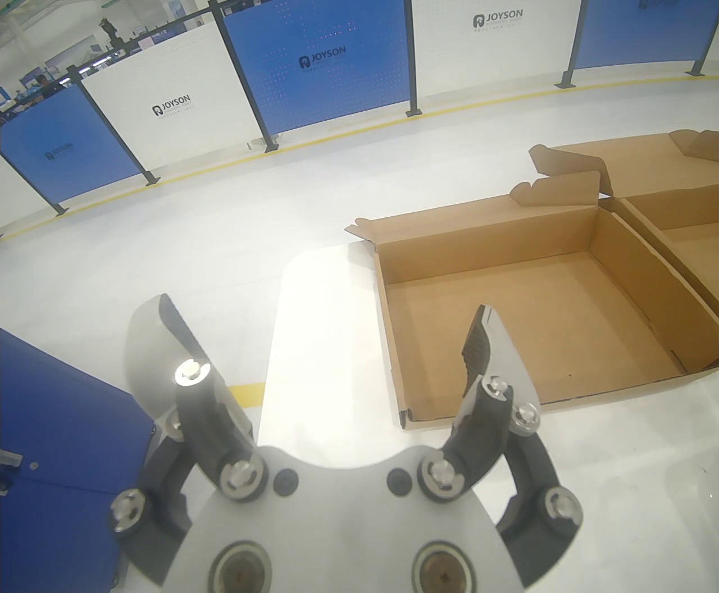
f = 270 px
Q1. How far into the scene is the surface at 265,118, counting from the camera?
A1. Estimated at 267.4 centimetres.

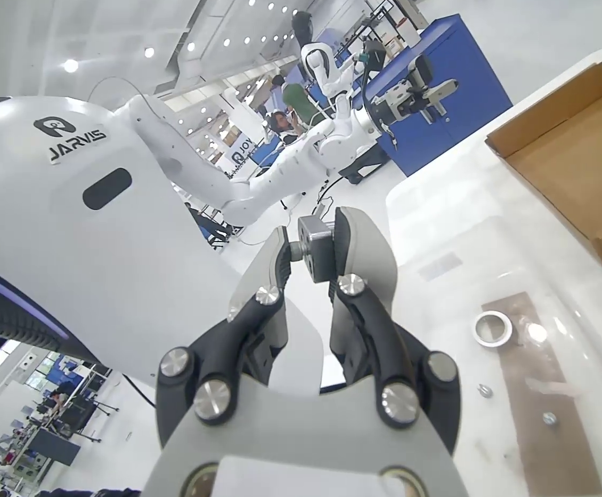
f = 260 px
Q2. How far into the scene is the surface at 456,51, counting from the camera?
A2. Estimated at 106.9 centimetres.

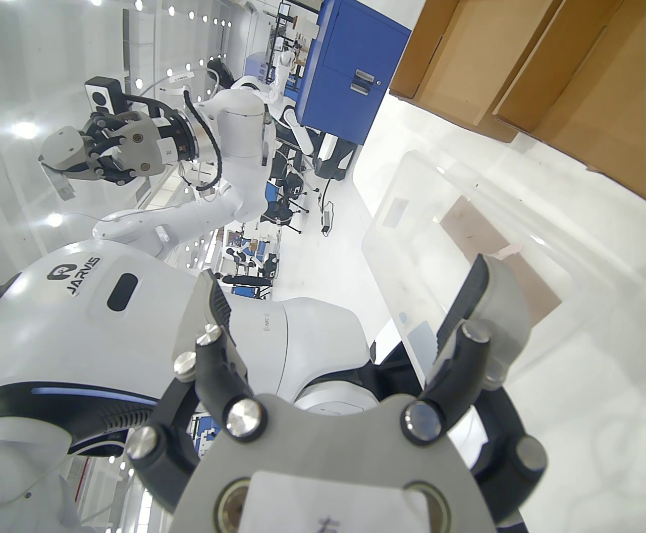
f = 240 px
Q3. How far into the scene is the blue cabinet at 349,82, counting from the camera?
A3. Estimated at 123.6 centimetres.

